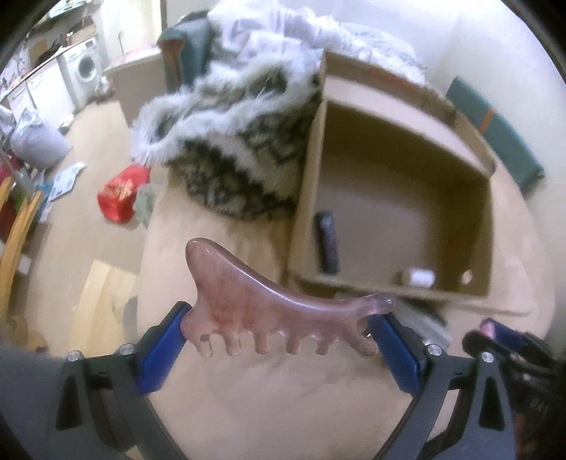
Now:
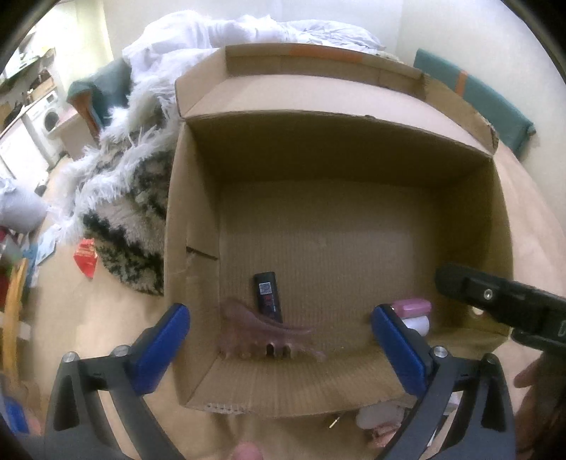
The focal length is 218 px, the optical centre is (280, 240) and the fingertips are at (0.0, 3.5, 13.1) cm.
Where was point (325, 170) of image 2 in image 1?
[383, 158]
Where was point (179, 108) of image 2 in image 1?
[323, 92]
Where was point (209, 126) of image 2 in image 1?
[335, 109]
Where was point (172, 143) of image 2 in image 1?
[289, 107]
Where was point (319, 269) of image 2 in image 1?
[366, 225]
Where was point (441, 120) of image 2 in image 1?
[461, 146]
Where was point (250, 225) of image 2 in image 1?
[331, 182]
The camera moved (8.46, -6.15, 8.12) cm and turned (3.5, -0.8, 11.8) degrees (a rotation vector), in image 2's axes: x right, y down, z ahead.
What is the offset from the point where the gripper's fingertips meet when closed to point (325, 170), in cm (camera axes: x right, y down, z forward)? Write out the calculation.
Same point in image 1: (383, 158)
Lens distortion: too large to triangulate
Depth by eye: about 20.1 cm
Right of the camera: about 4.3 cm
Down from the camera: about -6.8 cm
Offset = (right, down, depth) - fingertips = (4.3, -6.8, 20.1) - (0.0, 3.5, 13.1) = (4.3, -10.3, 7.0) cm
Would the fingertips close on that exact spot? no
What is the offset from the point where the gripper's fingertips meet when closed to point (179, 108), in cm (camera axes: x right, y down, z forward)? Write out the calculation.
Same point in image 1: (323, 92)
Lens distortion: too large to triangulate
Depth by eye: about 11.4 cm
Right of the camera: about -6.7 cm
Down from the camera: about -8.8 cm
Offset = (right, down, depth) - fingertips = (-6.7, -8.8, 11.4) - (0.0, 3.5, 13.1) = (-6.7, -12.3, -1.7) cm
Would the fingertips close on that exact spot? no
